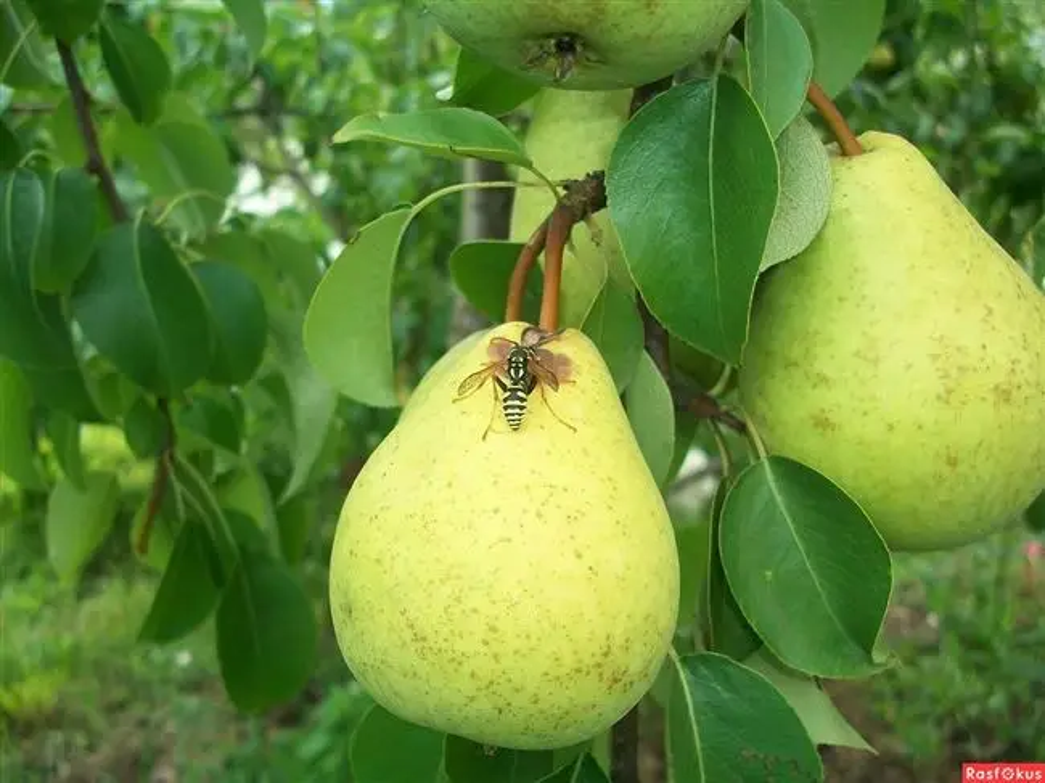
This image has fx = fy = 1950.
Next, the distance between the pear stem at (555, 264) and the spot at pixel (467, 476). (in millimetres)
roughly 50 mm
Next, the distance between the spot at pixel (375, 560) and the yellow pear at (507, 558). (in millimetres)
roughly 25 mm
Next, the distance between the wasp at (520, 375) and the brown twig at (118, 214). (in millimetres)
roughly 265 mm
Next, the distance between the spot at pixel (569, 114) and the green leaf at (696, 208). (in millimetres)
roughly 84 mm
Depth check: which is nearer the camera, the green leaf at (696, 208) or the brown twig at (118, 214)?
The green leaf is nearer the lens.
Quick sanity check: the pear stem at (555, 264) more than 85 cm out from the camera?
No
